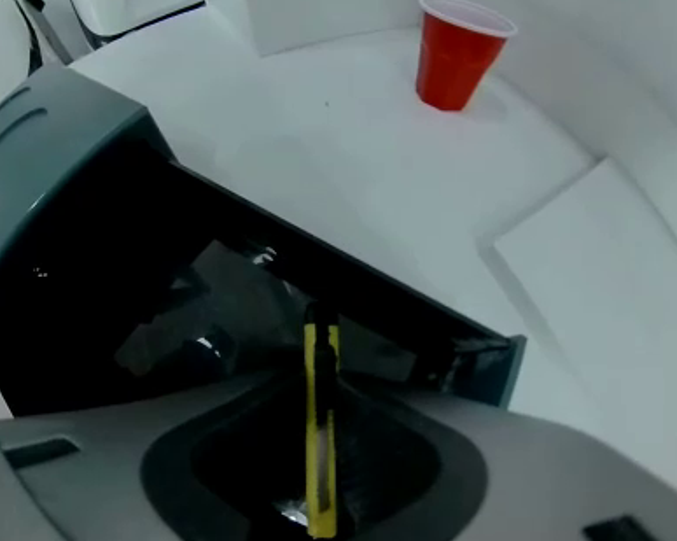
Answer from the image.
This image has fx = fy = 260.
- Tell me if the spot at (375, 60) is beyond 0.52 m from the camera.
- No
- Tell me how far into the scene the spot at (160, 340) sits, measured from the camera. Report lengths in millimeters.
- 122 mm
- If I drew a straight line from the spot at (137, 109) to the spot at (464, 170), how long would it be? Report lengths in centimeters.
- 19.1 cm
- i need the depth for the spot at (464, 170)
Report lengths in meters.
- 0.161 m
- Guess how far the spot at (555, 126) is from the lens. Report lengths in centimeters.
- 18.4 cm
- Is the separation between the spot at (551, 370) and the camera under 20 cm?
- Yes
